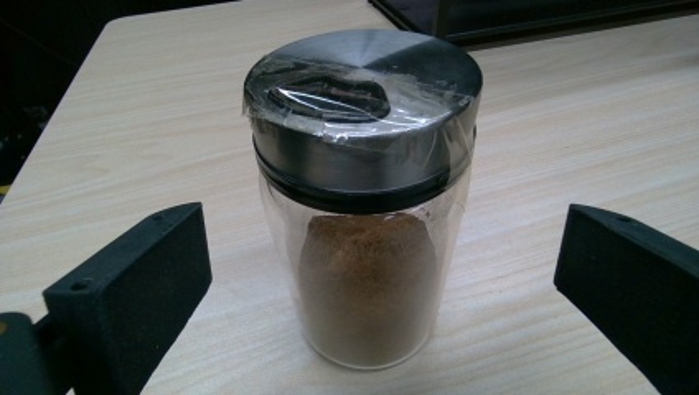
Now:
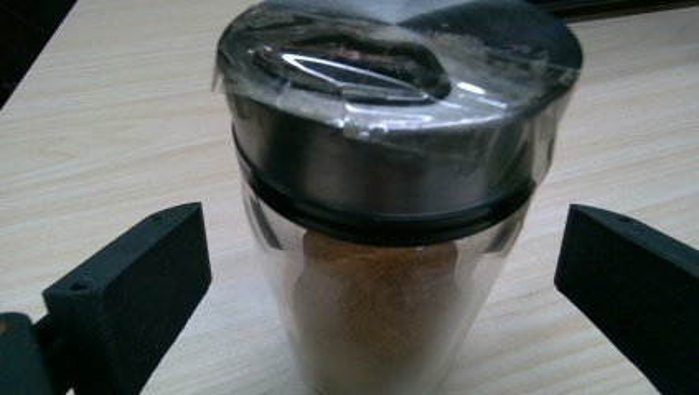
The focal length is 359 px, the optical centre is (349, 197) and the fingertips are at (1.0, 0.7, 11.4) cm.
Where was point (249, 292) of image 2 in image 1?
[263, 280]
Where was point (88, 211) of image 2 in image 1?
[123, 217]
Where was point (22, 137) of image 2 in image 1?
[61, 156]
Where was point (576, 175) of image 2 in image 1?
[549, 175]
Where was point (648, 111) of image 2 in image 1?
[618, 116]
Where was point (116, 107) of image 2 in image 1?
[141, 127]
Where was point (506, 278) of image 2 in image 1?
[483, 264]
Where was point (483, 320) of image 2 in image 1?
[461, 298]
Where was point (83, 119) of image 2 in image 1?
[113, 138]
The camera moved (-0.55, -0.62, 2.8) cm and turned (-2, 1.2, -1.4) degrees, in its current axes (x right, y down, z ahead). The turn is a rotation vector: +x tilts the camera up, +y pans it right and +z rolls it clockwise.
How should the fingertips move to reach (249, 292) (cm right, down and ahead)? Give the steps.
Same point in image 1: (263, 280)
Lens distortion: small
Corrected for the turn = (263, 280) rotated by (2, -1.2, 1.4) degrees = (254, 265)
Disparity in y = 265 − 292 = -27 px
Pixels from centre = 265 − 197 = 68 px
Depth = (focal length × move down − pixels from centre × move ahead) ÷ disparity = (359 × (-0.62) − 68 × 2.8) ÷ (-27) = (-222.58 − 190.4) ÷ (-27) = -412.98 ÷ (-27) = 15.3 cm
Right of the camera = (x − centre x) × depth ÷ focal length = (249 − 349) × 15.3 ÷ 359 = -4.3 cm
Down from the camera = (y − centre y) × depth ÷ focal length = (292 − 197) × 15.3 ÷ 359 = 4.0 cm
Offset = (right, down, depth) − fingertips = (-4.3, 4.0, 15.3) − (1.0, 0.7, 11.4) = (-5.3, 3.3, 3.9) cm
Between the fingers? no
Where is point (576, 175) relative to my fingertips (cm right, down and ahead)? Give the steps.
Same point in image 1: (549, 175)
Lens distortion: small
Corrected for the turn = (549, 175) rotated by (2, -1.2, 1.4) degrees = (540, 167)
Disparity in x = 540 − 576 = -36 px
Pixels from centre = 540 − 349 = 191 px
Depth = (focal length × move right − pixels from centre × move ahead) ÷ disparity = (359 × (-0.55) − 191 × 2.8) ÷ (-36) = (-197.45 − 534.8) ÷ (-36) = -732.25 ÷ (-36) = 20.3 cm
Right of the camera = (x − centre x) × depth ÷ focal length = (576 − 349) × 20.3 ÷ 359 = 12.8 cm
Down from the camera = (y − centre y) × depth ÷ focal length = (175 − 197) × 20.3 ÷ 359 = -1.2 cm
Offset = (right, down, depth) − fingertips = (12.8, -1.2, 20.3) − (1.0, 0.7, 11.4) = (11.8, -1.9, 8.9) cm
Between the fingers? no
